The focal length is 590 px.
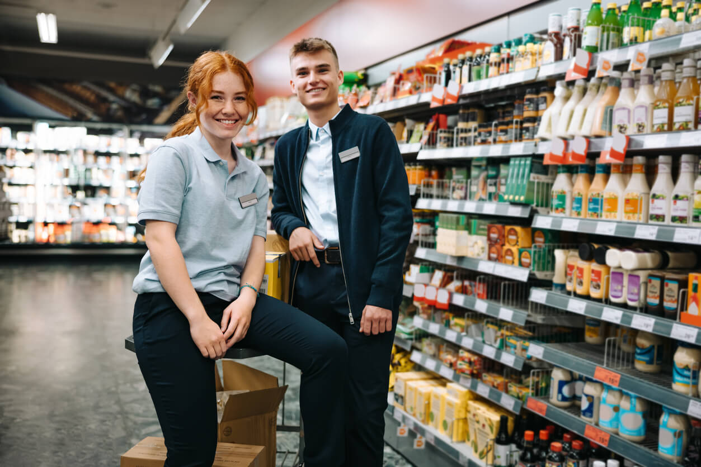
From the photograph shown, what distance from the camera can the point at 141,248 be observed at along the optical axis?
11695 mm

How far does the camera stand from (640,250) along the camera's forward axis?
2379 millimetres

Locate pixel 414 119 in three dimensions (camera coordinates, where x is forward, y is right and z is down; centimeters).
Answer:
(438, 47, -85)

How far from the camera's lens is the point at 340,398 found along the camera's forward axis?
175 centimetres

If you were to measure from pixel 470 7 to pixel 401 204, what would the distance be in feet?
7.12

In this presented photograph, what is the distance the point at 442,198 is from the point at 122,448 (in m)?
2.35

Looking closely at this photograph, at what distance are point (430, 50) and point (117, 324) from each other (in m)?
4.10

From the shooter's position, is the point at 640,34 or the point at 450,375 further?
the point at 450,375

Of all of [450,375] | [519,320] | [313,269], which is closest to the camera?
[313,269]

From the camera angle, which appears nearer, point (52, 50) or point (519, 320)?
point (519, 320)

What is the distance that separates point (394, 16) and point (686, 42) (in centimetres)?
290

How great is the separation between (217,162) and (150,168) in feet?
0.71

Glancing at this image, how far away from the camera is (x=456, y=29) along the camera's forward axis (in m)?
3.82

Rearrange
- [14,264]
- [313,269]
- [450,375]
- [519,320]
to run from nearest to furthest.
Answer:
[313,269] < [519,320] < [450,375] < [14,264]

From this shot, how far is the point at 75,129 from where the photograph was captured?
11656 mm

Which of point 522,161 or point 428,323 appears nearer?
point 522,161

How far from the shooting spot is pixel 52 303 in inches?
272

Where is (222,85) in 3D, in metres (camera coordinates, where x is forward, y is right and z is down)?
(1.77, -0.38, -0.45)

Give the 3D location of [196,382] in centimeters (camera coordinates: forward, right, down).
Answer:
(161, -42, 41)

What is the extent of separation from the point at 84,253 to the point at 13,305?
16.2ft

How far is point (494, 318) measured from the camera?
3336mm

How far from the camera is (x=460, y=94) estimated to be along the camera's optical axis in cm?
314

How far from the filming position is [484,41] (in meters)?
3.59
